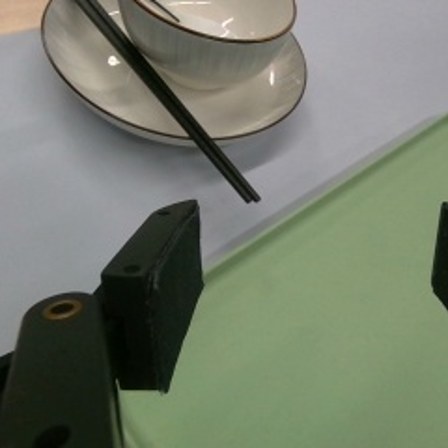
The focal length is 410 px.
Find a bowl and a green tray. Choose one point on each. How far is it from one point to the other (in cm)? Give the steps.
Bowl: pixel (210, 42), depth ≈ 23.3 cm
Green tray: pixel (331, 361), depth ≈ 22.6 cm
Difference in the image plane ≈ 19.4 cm
Depth difference = 23.3 − 22.6 = 0.7 cm
Distance = √(difference in the image plane² + depth difference²) = √(19.4² + 0.7²) = 19.4 cm
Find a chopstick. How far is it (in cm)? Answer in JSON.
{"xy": [103, 23], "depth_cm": 25.9}
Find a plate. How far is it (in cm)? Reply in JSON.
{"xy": [238, 111], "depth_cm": 29.5}
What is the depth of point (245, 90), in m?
0.302
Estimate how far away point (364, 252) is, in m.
0.271
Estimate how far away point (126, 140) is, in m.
0.265
